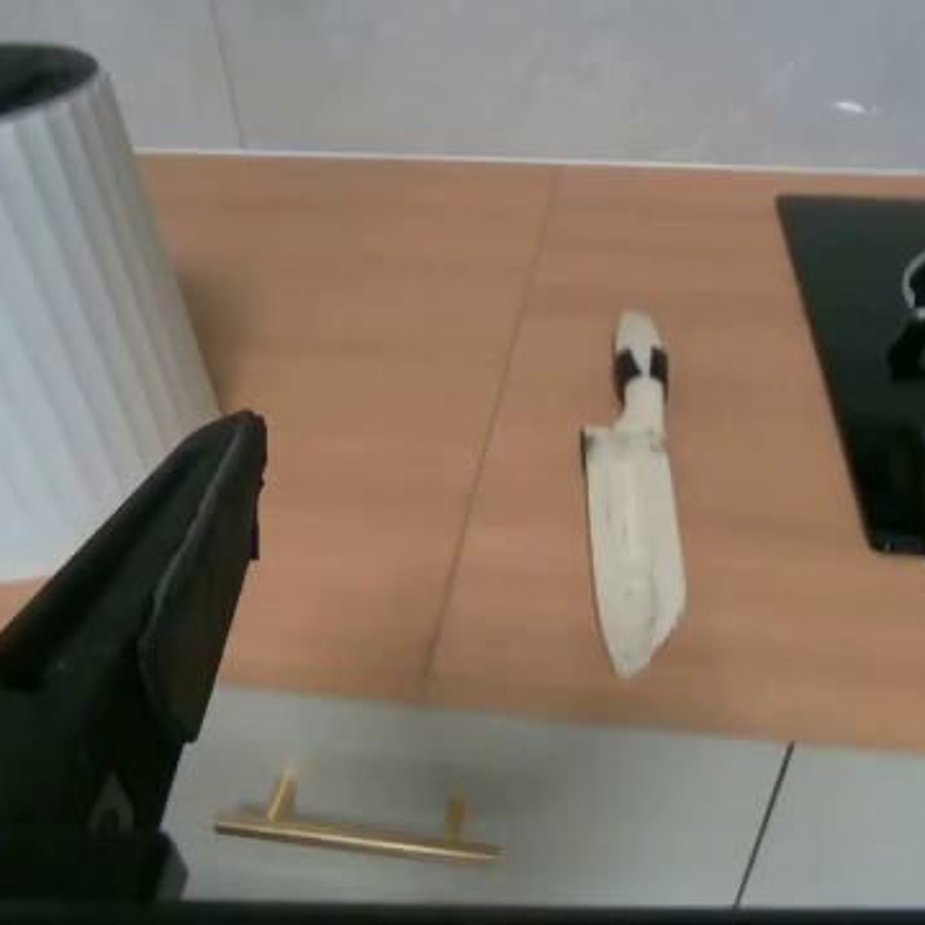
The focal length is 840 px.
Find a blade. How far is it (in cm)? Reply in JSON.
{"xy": [625, 461], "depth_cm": 41.8}
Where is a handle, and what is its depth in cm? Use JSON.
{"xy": [638, 343], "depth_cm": 49.1}
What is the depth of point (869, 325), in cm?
52.9
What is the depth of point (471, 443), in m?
0.45
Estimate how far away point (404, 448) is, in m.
0.44
